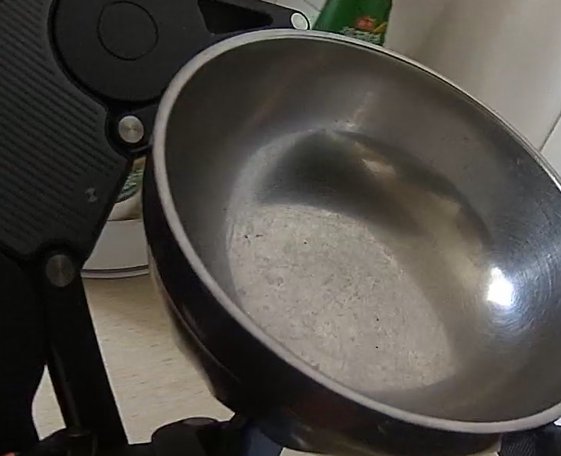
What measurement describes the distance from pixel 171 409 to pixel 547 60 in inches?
14.10

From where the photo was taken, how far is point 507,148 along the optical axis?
0.15 metres

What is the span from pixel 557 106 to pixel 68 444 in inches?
15.12

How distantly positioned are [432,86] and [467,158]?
22 millimetres

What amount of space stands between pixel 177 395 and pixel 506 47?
1.145 ft

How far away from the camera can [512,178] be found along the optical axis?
14.5 centimetres

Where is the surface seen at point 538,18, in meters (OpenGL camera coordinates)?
(0.182, 0.157, -0.367)

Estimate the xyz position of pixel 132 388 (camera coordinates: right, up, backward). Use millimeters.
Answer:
(-104, -107, -372)

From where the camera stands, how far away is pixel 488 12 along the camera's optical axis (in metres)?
0.41

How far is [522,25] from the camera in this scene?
381mm

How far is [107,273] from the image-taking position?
435 millimetres

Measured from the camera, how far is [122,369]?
0.38m

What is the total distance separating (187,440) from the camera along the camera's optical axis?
0.09 meters

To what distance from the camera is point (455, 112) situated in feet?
0.49

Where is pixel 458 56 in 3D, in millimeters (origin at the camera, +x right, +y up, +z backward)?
(142, 143, -439)

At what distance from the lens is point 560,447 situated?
85mm

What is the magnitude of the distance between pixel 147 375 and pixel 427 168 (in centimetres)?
29.1
